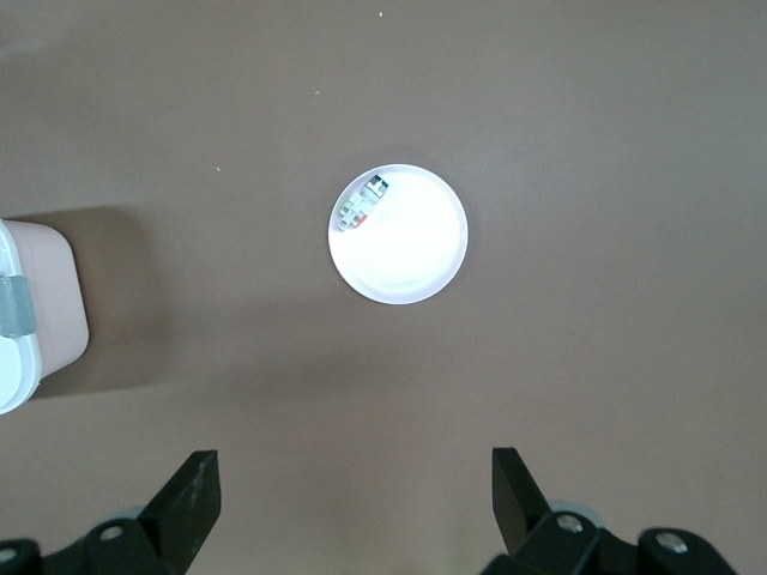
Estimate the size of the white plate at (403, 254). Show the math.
Actual span ≈ 18.4 cm
Edge pixels: (397, 164), (397, 303)
Span in pixels = 303 − 164 = 139 px
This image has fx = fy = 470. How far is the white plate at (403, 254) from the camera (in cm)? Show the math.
Distance = focal length × actual span / span in pixels = 470 × 18.4 / 139 = 62.2 cm
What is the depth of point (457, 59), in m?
0.60
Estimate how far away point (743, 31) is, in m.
0.59
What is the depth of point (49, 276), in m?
0.57
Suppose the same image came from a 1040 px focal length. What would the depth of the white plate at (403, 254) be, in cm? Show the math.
Distance = focal length × actual span / span in pixels = 1040 × 18.4 / 139 = 137.7 cm
